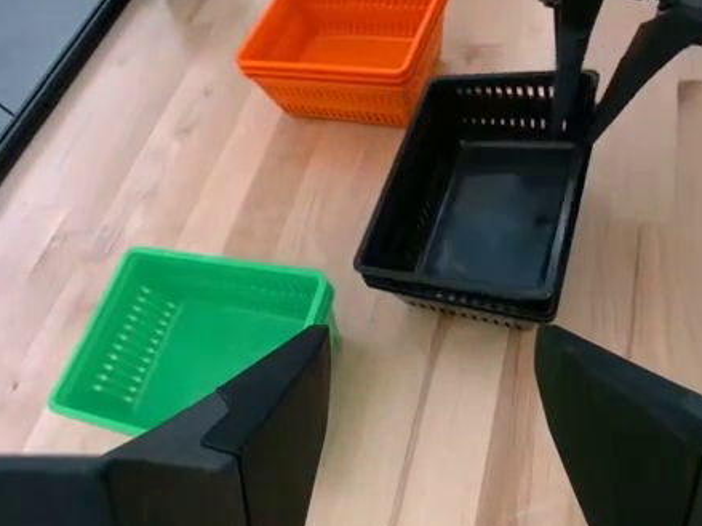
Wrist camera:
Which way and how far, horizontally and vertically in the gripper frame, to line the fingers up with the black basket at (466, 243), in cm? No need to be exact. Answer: 5 cm right and 6 cm down
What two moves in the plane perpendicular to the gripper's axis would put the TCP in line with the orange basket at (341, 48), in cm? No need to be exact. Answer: 5 cm left and 8 cm up
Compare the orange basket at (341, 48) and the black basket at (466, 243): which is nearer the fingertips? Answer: the black basket
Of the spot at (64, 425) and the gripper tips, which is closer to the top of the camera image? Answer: the gripper tips
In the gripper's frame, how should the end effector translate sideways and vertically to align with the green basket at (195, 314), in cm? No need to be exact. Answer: 15 cm left and 11 cm down
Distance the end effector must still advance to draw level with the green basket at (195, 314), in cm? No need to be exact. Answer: 25 cm
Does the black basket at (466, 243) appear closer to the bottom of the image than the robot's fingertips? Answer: no
